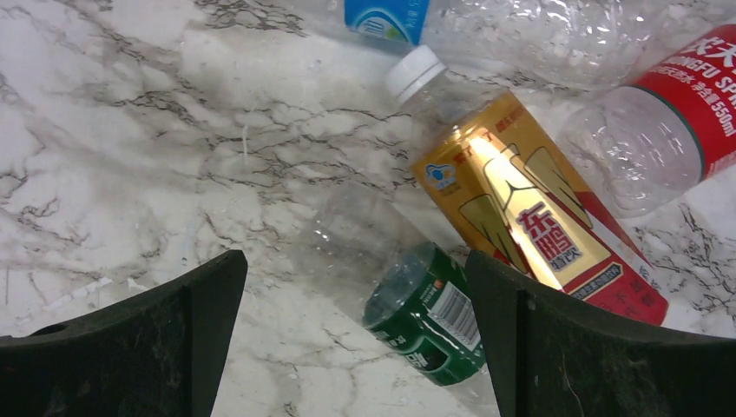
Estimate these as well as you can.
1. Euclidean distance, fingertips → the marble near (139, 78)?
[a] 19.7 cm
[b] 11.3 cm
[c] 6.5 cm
[a]
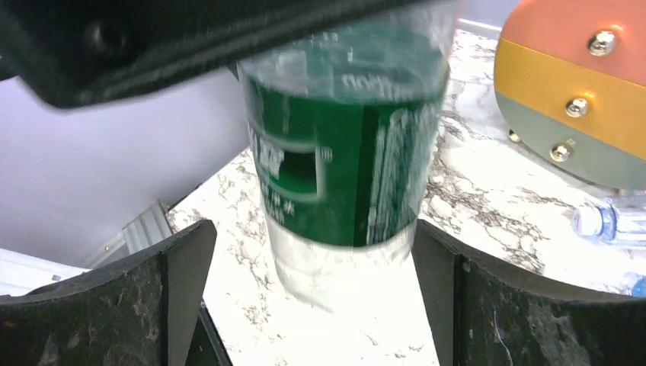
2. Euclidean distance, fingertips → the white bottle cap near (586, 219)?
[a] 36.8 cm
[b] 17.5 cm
[a]
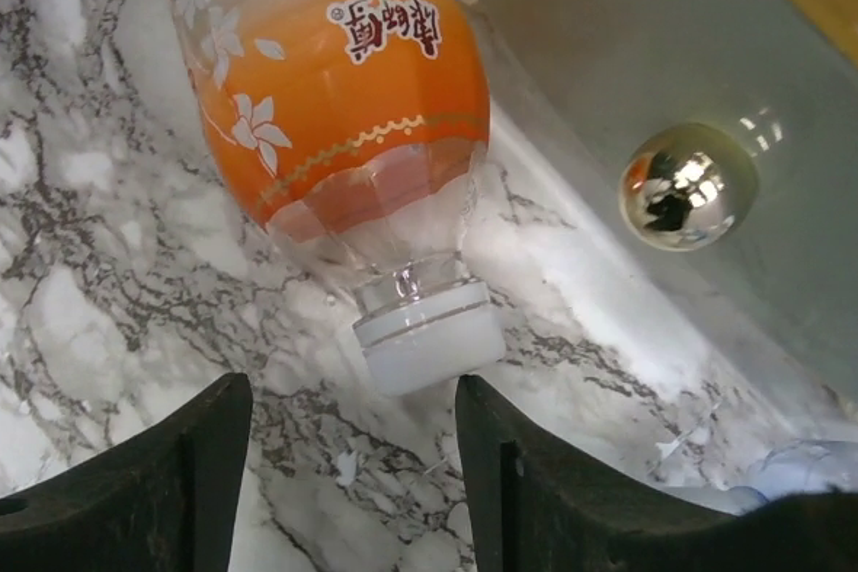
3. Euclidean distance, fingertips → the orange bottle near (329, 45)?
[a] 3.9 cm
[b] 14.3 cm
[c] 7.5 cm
[c]
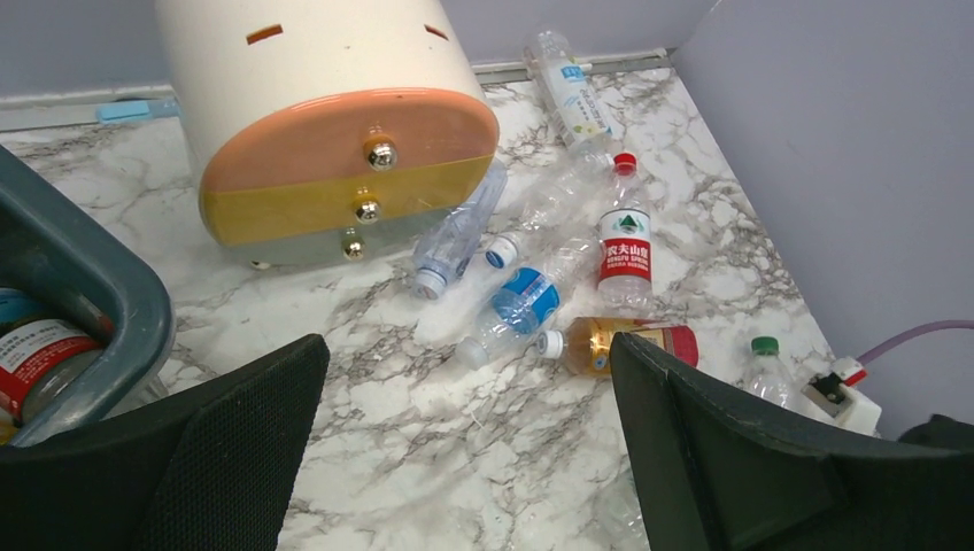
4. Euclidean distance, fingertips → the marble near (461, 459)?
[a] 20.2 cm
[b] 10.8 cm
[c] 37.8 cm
[c]
